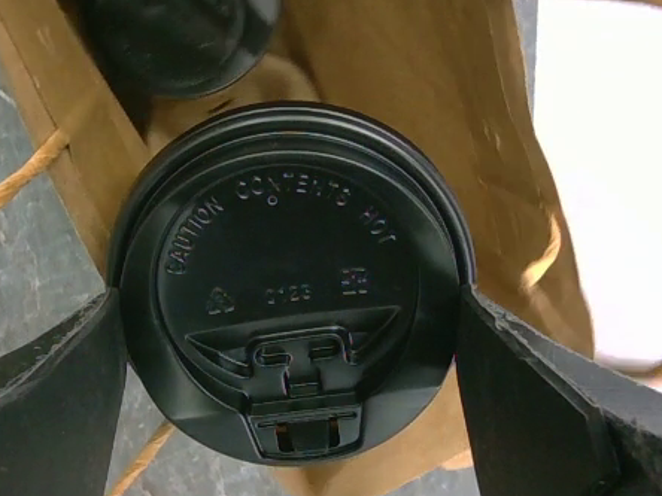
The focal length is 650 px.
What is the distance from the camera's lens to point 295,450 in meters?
0.155

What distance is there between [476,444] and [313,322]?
0.139 ft

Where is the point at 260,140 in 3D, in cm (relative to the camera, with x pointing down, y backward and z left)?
(-2.2, -13.4, 1.5)

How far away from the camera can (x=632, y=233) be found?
686 mm

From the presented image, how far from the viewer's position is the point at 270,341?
144 millimetres

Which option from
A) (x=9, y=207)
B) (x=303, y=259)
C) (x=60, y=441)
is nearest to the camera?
(x=60, y=441)

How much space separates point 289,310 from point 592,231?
64.5cm

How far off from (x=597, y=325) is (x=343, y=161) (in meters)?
0.673

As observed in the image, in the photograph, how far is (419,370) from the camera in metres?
0.149

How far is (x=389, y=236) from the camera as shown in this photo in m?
0.140

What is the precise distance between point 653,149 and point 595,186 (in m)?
0.070

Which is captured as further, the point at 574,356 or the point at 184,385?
the point at 184,385

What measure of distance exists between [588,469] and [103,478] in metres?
0.086

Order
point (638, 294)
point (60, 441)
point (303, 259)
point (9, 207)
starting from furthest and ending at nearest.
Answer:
1. point (638, 294)
2. point (9, 207)
3. point (303, 259)
4. point (60, 441)

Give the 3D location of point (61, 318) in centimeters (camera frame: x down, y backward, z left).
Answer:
(4.3, -38.9, 16.6)

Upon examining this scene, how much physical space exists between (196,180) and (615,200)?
2.135ft

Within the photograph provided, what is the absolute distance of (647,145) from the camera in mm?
660

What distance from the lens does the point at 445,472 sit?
0.701m

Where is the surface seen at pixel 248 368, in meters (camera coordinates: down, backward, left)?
(0.028, -0.147, 0.019)

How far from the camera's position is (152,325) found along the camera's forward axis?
0.143 m

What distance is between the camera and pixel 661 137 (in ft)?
2.134

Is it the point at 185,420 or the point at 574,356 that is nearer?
the point at 574,356
